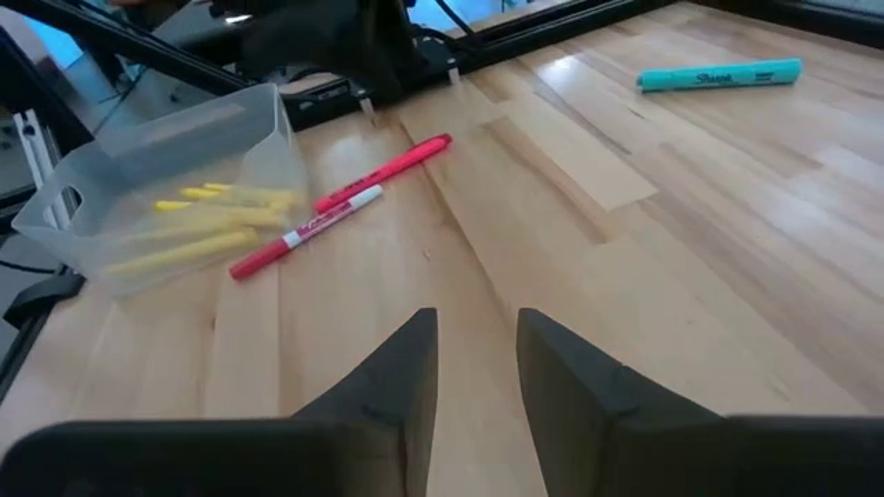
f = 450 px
> If the red-pink marker at (434,145) is handed over to where the yellow marker at (223,242) sits, which way does it travel in the image, left or right?
Left
> Rotating the picture 90 degrees counterclockwise, which would sit farther right, the red-pink marker at (434,145) or the yellow marker at (223,242)?
The yellow marker
> Tap the red-pink marker at (434,145) on its side farthest from the yellow marker at (223,242). Does it scoot right or left as the camera sees it?
Left
